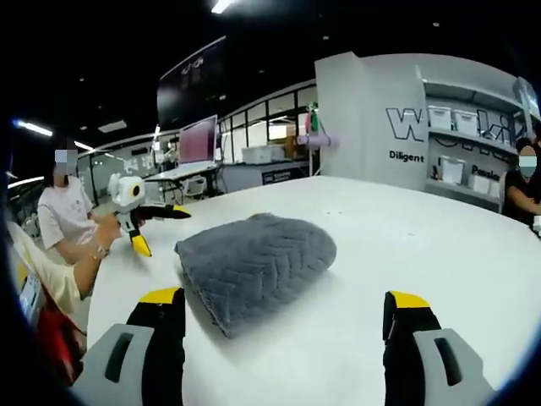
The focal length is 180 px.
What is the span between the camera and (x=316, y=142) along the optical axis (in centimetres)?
222.7

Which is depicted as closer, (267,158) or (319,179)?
(319,179)

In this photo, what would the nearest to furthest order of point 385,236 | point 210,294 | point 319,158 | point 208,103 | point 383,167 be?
1. point 210,294
2. point 385,236
3. point 208,103
4. point 383,167
5. point 319,158

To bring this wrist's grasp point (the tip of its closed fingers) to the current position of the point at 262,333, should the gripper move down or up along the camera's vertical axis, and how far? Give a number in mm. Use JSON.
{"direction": "down", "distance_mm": 74}

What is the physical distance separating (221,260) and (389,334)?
0.525 ft

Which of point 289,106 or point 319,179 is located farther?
point 289,106

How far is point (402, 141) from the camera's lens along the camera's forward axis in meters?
1.904

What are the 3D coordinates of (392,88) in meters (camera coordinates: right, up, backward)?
(1.585, 1.742, -1.707)

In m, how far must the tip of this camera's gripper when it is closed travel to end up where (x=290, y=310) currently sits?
0.085

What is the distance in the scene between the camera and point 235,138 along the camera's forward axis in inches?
220.66

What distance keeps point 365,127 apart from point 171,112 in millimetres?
2498

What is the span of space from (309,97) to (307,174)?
192.1cm

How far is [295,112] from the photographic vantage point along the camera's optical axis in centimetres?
366.0

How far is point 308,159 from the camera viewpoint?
108.64 inches

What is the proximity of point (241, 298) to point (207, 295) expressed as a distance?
3.0 centimetres

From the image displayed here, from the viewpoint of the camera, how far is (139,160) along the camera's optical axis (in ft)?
14.676

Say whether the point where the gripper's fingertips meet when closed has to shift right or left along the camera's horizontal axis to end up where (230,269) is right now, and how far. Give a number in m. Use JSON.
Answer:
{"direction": "left", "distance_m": 0.059}

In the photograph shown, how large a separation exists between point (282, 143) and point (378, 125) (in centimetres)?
159.9

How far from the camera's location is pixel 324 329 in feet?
0.512

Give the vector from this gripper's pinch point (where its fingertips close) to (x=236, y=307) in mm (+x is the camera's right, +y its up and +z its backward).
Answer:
(-48, -23, 0)

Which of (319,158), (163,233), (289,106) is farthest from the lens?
(289,106)

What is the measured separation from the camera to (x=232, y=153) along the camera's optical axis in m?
5.891

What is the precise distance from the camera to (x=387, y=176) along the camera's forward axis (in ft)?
7.296

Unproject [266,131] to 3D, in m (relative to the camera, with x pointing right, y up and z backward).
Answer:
(-0.378, 2.146, -4.468)

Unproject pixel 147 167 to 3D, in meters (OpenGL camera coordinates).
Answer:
(-4.510, 1.497, -4.680)

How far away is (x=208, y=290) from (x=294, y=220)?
0.467 feet

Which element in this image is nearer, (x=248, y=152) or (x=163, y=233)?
(x=163, y=233)
